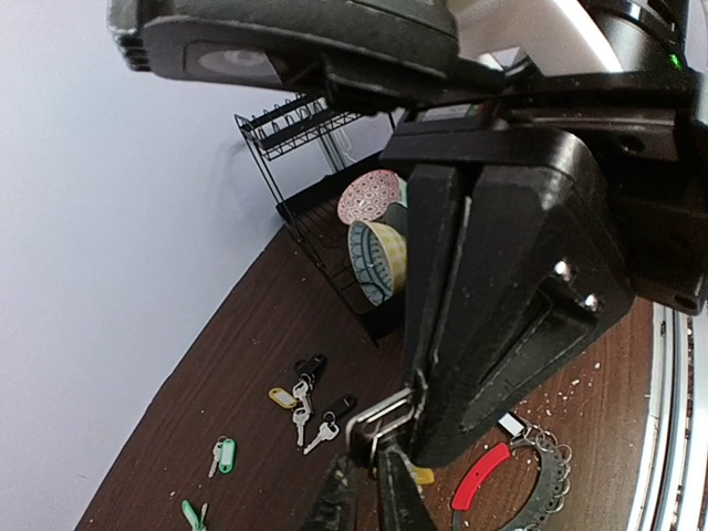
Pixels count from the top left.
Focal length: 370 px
Right or left: which way to slide the gripper toward the yellow tag @ [279, 395]? left
would 50 cm of forward travel leave the gripper short of the yellow tag @ [279, 395]
Yes or no? No
